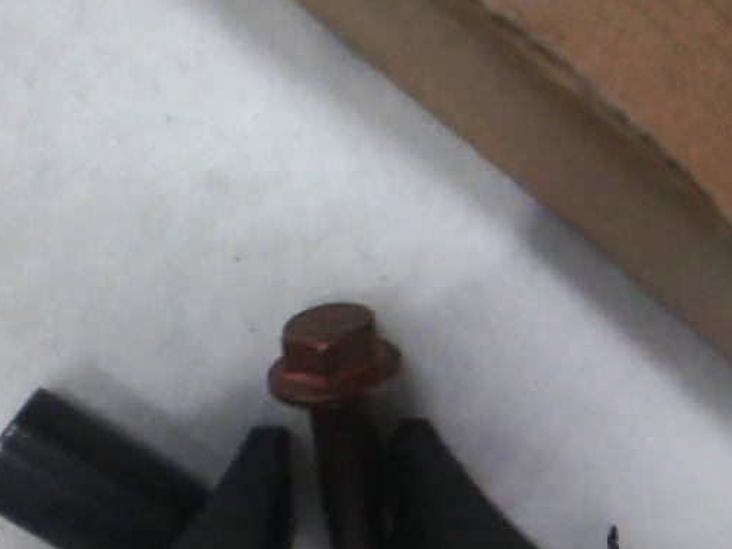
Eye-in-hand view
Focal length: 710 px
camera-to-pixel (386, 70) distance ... 92 millimetres
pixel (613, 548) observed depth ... 123 millimetres
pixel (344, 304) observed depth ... 102 millimetres
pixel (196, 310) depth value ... 100 millimetres
